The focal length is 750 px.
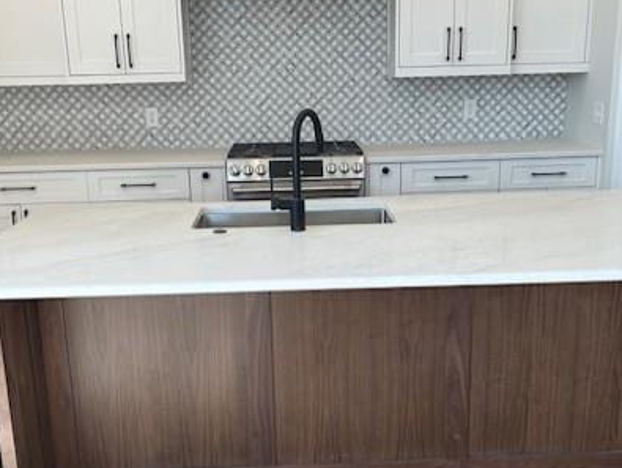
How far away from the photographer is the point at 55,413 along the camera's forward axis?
86.7 inches

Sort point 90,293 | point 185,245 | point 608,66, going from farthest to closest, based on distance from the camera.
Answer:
point 608,66 → point 185,245 → point 90,293

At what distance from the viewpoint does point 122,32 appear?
4.07 m

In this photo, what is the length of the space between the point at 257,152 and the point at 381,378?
211 centimetres

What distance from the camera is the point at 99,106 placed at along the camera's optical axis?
4489 mm

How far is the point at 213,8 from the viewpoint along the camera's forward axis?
437 centimetres

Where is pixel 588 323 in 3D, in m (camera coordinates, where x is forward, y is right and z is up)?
(2.21, 0.82, -0.27)

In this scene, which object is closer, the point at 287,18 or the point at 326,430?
the point at 326,430

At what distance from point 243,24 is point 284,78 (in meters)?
0.38

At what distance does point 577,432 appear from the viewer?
2.29 meters

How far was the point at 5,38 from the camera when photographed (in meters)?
4.06

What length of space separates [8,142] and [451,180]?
2.60 metres

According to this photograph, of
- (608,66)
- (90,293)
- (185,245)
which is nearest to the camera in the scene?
(90,293)

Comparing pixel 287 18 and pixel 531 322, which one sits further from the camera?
pixel 287 18

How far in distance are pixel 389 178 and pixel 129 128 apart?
5.26 ft

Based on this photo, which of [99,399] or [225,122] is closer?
[99,399]

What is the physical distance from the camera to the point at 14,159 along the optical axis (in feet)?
13.7

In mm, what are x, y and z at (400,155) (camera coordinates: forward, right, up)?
(4108, 489, 427)

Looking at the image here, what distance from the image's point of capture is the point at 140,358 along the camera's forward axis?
2178mm

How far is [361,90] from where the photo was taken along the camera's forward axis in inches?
178

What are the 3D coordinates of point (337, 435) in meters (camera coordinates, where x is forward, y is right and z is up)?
(2.27, 0.08, -0.61)

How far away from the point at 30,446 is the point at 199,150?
260cm

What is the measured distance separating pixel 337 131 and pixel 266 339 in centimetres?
257
